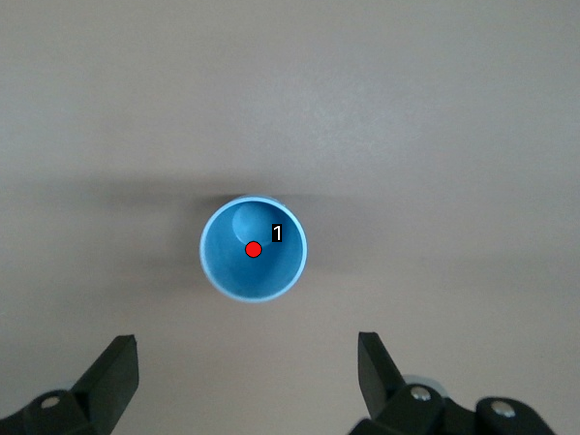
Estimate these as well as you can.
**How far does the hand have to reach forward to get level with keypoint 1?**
0.208 meters in the pointing direction.

